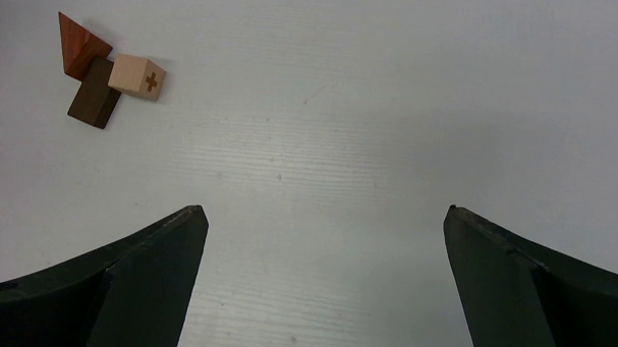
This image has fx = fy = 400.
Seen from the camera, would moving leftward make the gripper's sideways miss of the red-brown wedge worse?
no

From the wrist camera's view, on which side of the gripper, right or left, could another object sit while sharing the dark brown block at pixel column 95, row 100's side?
left

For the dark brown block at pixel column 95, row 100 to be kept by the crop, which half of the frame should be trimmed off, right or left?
right

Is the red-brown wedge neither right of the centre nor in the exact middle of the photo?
yes

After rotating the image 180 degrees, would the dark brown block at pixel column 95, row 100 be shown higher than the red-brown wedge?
yes

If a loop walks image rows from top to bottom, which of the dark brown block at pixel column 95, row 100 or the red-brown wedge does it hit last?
the dark brown block

